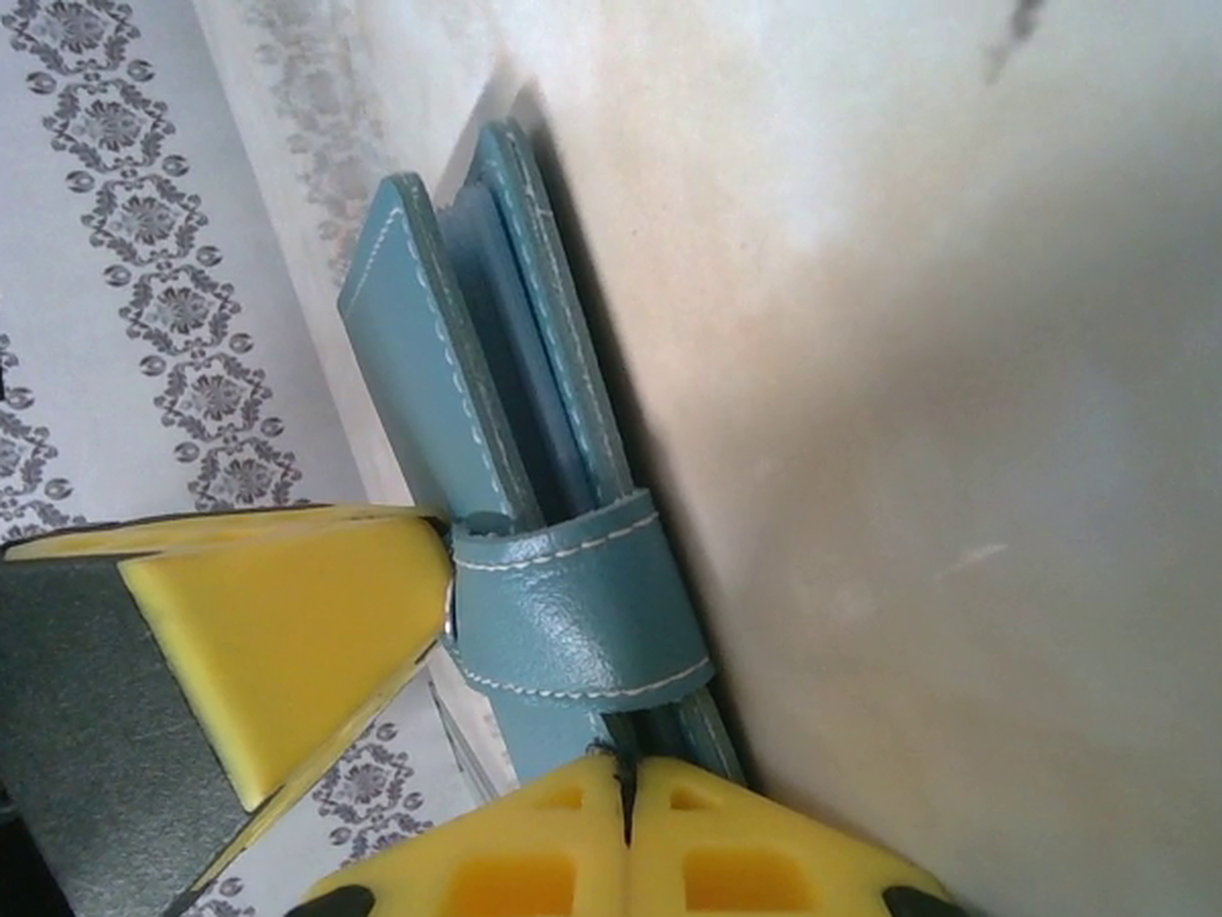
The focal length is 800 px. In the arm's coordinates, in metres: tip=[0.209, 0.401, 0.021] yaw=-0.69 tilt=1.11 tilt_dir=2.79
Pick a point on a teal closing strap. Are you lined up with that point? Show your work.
Teal closing strap: pixel (576, 615)
Spot straight below the gripper: (719, 755)
Gap right in the picture ≈ -0.010 m
Gap up in the picture ≈ 0.023 m
Picture right, in the arm's axes = (cos(yaw), sin(yaw)) = (cos(-0.69), sin(-0.69)) = (0.771, -0.637)
Picture up, in the arm's axes = (-sin(yaw), cos(yaw)) = (0.637, 0.771)
Move = gap right * picture right + gap up * picture up = -0.010 * (0.771, -0.637) + 0.023 * (0.637, 0.771) = (0.007, 0.024) m
Target = tip + move = (0.209, 0.401) + (0.007, 0.024) = (0.216, 0.425) m
Distance to move = sqrt(0.007^2 + 0.024^2) = 0.025 m
Lined up (within 0.02 m)? 0.025 >= 0.02, so no
